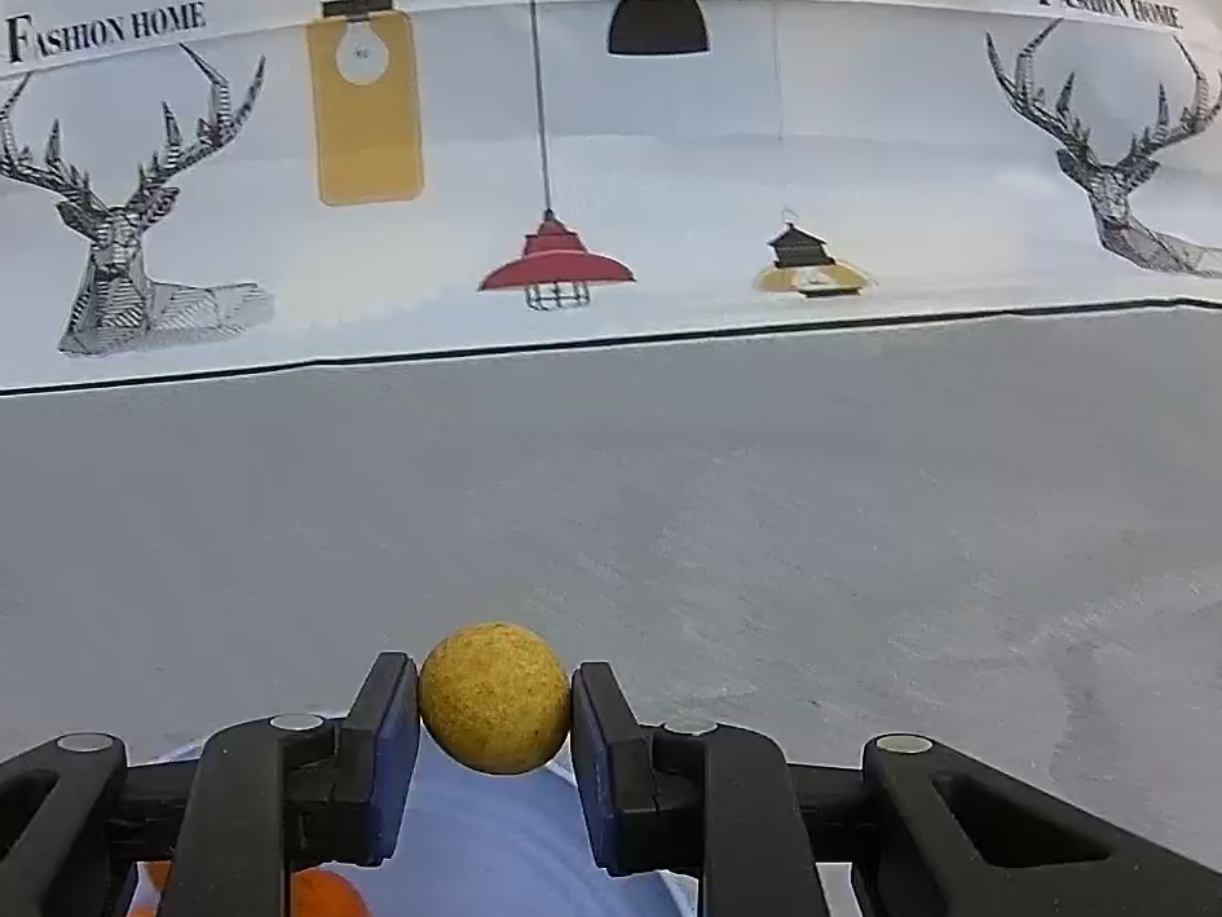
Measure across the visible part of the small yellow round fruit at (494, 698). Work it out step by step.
Actual span ≈ 2.2 cm
Endpoints: (494, 622), (494, 774)
Span in pixels = 774 - 622 = 152 px
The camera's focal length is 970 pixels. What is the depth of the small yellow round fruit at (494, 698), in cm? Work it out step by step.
Distance = focal length · actual span / span in pixels = 970 · 2.2 / 152 = 14.0 cm
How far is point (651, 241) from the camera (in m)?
0.515
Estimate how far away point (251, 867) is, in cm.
7.0
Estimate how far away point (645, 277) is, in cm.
49.9
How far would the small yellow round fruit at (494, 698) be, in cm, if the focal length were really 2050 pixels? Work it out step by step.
Distance = focal length · actual span / span in pixels = 2050 · 2.2 / 152 = 29.7 cm
